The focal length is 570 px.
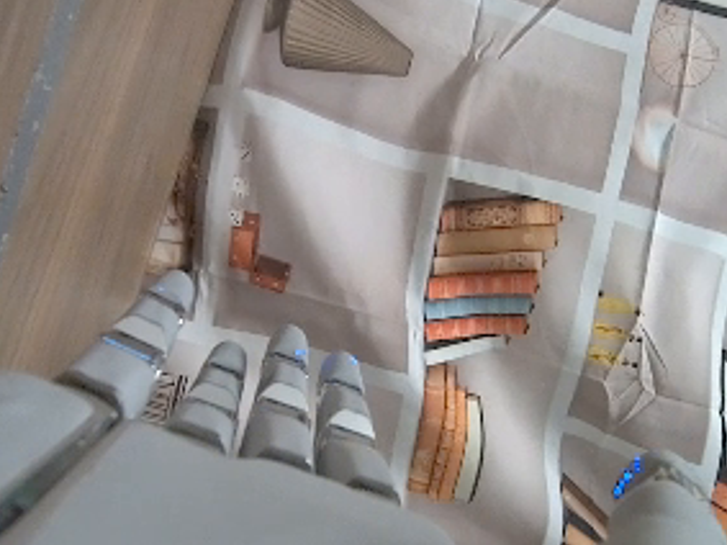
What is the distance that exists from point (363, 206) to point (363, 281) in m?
0.06

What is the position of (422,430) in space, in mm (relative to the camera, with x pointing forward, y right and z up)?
(513, 53, -135)

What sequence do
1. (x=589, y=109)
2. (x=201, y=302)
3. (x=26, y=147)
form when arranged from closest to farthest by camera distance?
(x=26, y=147) → (x=201, y=302) → (x=589, y=109)

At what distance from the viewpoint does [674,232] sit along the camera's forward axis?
539 mm

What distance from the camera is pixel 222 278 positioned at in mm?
498

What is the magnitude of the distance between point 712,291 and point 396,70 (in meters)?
0.35

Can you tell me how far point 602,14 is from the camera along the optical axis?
56.4cm

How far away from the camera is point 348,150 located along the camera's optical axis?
524 millimetres

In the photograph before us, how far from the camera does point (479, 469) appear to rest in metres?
0.53

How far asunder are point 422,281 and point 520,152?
13.7 cm

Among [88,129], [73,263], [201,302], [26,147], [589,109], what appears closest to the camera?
[26,147]

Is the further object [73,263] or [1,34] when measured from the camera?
[73,263]

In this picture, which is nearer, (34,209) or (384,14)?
(34,209)

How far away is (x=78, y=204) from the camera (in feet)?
0.98

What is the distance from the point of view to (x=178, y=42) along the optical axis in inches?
15.29

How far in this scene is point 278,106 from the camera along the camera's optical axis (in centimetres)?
50.4

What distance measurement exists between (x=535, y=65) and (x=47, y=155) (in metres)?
0.44

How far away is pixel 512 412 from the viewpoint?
54.5cm

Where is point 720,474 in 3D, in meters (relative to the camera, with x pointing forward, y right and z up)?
(0.528, 0.327, -0.173)

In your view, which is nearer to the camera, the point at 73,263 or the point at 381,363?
the point at 73,263

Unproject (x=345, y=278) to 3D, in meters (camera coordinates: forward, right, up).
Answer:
(0.507, -0.017, -0.007)

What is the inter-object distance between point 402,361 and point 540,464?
0.565ft

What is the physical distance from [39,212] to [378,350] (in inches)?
12.22
